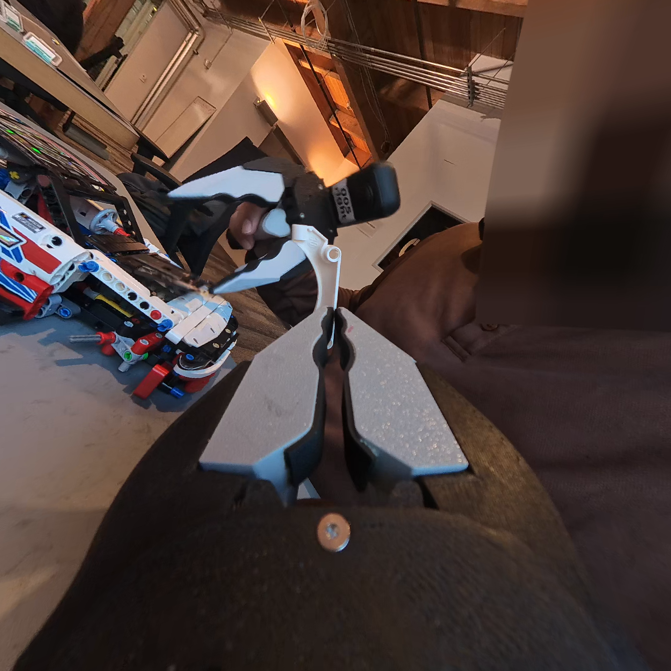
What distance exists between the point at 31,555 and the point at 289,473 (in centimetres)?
10.0

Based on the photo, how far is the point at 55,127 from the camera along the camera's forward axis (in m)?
2.558

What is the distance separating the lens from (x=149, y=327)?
18.8 cm

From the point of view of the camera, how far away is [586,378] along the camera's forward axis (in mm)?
209

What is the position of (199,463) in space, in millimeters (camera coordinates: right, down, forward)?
(-31, 30, 65)

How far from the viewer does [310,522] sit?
5.1 centimetres

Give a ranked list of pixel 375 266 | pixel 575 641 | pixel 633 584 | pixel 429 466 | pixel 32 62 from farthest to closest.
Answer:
pixel 375 266, pixel 32 62, pixel 633 584, pixel 429 466, pixel 575 641

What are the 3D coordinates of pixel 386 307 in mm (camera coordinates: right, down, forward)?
(60, -33, 331)

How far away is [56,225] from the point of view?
15.9 cm

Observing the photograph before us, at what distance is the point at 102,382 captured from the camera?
6.39 inches

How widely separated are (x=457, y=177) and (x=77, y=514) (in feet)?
10.718

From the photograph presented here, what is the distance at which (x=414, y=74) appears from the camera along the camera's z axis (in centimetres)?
290.1

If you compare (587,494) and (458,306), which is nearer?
(587,494)

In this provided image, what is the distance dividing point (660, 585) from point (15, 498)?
301mm

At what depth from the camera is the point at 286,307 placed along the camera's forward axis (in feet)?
1.370

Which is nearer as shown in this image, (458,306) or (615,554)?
(615,554)

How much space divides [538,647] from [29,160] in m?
0.256

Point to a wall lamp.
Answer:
(264, 106)
